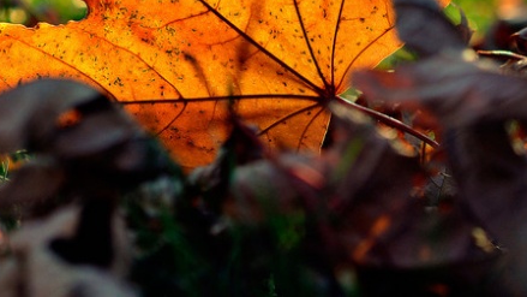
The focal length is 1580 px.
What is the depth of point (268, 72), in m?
0.33
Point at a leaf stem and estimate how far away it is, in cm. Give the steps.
Pixel: (390, 122)
Edge pixels: (335, 96), (439, 146)
Apparent size = √((439 - 335)² + (146 - 96)²) = 115 px
Physical size ≈ 2.4 cm
Distance from the camera = focal length × physical size / apparent size = 1580 × 2.4 / 115 = 33.0 cm
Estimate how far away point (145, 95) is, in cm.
33.4
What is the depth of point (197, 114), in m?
0.34
